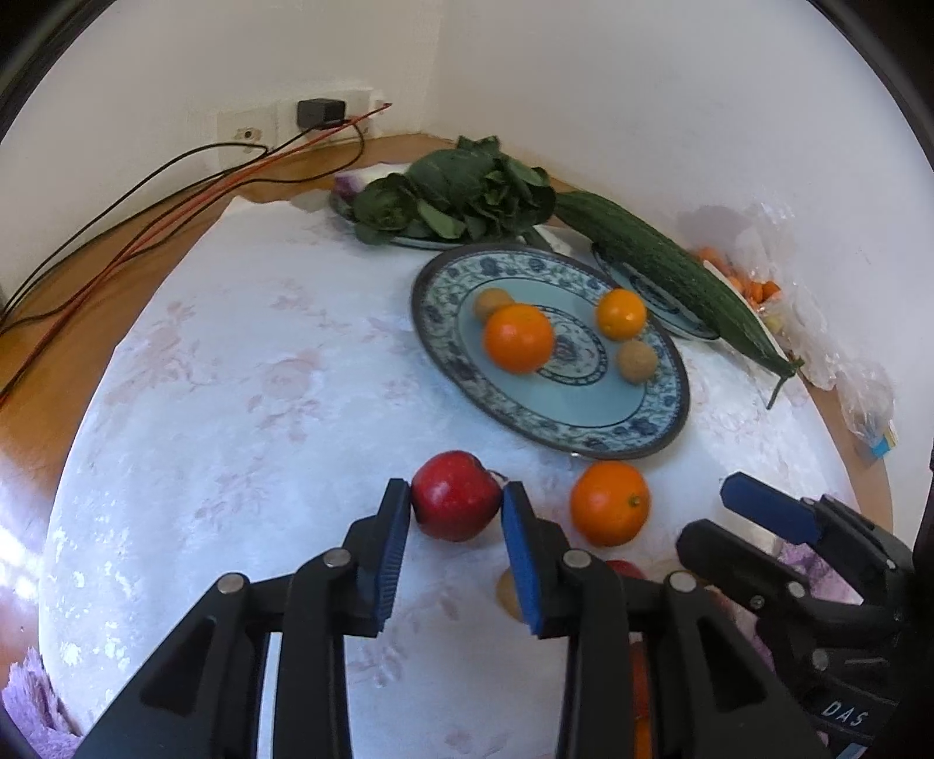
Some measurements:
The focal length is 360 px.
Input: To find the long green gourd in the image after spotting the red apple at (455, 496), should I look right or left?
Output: right
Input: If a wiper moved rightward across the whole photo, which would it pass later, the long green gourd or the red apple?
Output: the long green gourd
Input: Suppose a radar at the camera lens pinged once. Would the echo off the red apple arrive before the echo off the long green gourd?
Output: yes
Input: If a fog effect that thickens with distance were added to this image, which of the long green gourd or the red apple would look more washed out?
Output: the long green gourd
